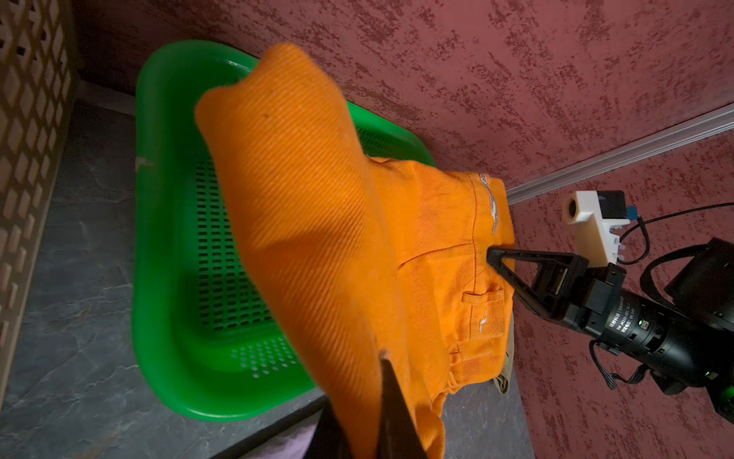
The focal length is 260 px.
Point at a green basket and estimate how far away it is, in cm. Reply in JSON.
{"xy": [220, 365], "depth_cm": 19.2}
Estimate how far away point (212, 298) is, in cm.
24.7
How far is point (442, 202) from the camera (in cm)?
28.1
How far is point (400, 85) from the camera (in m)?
0.304
